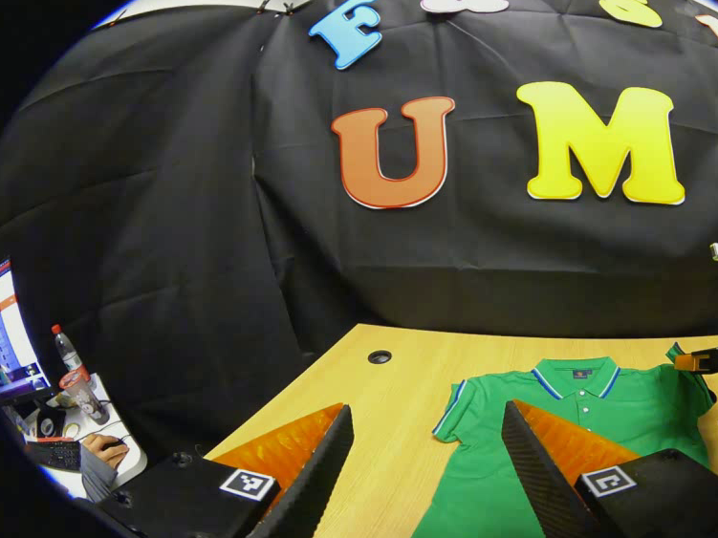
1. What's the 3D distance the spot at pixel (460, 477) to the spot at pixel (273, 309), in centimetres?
About 65.8 centimetres apart.
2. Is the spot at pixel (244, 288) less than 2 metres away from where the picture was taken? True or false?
true
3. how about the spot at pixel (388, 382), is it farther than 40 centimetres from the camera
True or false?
true
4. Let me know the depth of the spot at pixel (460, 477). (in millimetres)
The spot at pixel (460, 477) sits about 274 millimetres away.
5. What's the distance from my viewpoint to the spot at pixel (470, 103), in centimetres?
Its depth is about 52.3 centimetres.
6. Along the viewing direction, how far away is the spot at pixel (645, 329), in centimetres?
The spot at pixel (645, 329) sits about 42.9 centimetres away.
